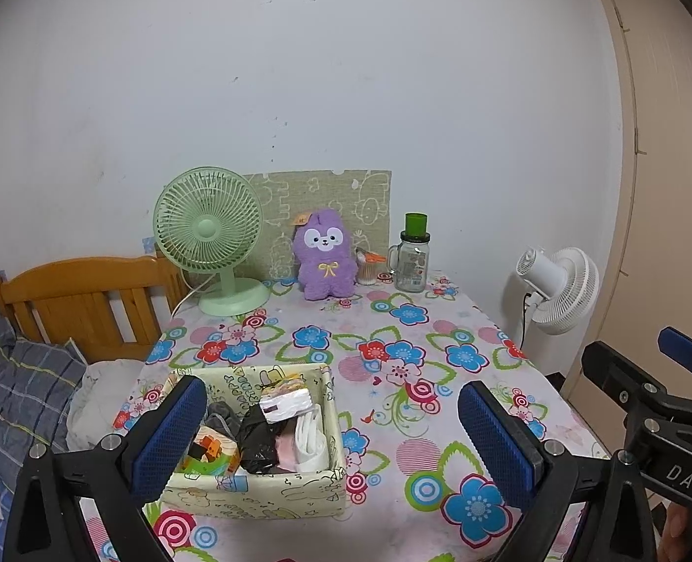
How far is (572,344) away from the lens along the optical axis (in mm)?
1188

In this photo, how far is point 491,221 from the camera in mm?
855

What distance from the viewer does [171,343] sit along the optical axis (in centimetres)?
52.5

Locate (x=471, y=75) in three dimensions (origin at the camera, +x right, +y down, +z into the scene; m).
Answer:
(0.362, -0.583, 0.661)

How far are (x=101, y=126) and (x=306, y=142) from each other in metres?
0.582

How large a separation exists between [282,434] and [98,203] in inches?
31.66

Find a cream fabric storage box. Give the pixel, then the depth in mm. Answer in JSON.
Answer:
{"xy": [253, 497], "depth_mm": 207}

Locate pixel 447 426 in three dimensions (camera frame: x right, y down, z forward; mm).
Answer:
(140, 195, 363)

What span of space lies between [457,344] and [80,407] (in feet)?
2.937

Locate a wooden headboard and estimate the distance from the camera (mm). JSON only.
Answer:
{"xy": [81, 302], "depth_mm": 683}

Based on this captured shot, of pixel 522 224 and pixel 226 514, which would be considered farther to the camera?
pixel 522 224

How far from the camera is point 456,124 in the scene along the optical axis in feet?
2.364

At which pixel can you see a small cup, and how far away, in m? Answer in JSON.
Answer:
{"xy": [367, 268], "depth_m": 0.756}

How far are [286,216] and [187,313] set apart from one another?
0.344 m

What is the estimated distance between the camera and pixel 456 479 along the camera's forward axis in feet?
0.935

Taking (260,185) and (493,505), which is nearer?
(493,505)

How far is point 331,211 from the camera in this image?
75.4 centimetres

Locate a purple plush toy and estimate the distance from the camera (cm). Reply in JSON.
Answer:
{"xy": [325, 255], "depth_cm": 69.1}

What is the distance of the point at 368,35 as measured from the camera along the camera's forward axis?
23.11 inches

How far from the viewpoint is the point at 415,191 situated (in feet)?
2.574

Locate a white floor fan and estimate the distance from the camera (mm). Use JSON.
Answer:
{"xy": [557, 290], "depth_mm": 760}

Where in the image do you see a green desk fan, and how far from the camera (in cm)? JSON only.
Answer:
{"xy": [209, 238], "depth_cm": 51.6}

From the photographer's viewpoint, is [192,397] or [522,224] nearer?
[192,397]
